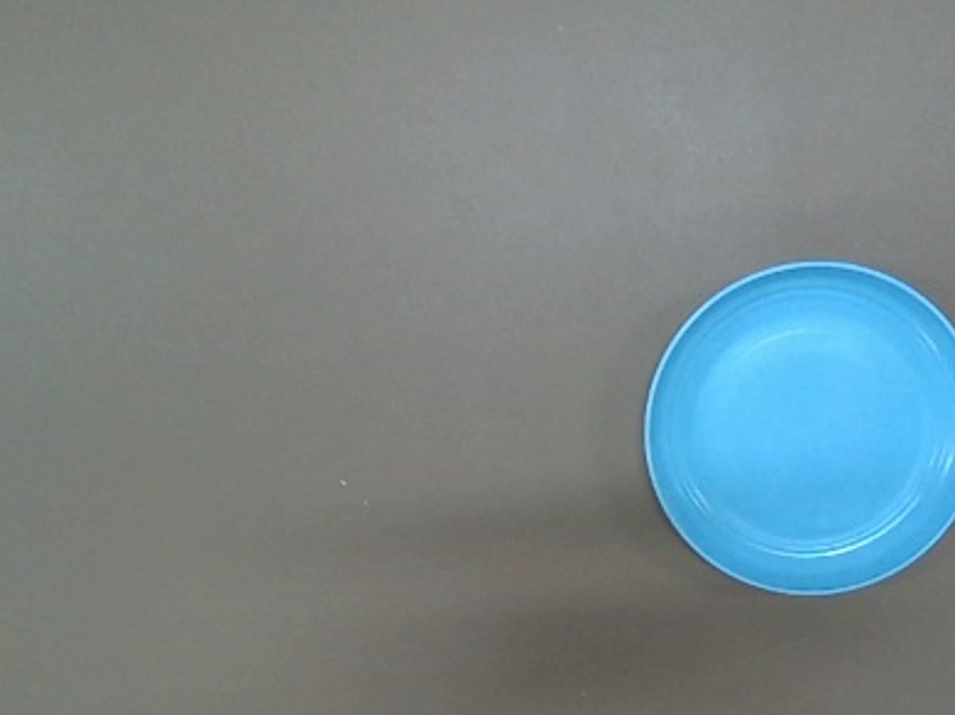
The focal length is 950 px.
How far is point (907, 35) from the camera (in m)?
0.540
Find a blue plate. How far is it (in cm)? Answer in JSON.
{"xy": [816, 395], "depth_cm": 56.5}
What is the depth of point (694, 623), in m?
0.594
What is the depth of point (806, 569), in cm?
57.1
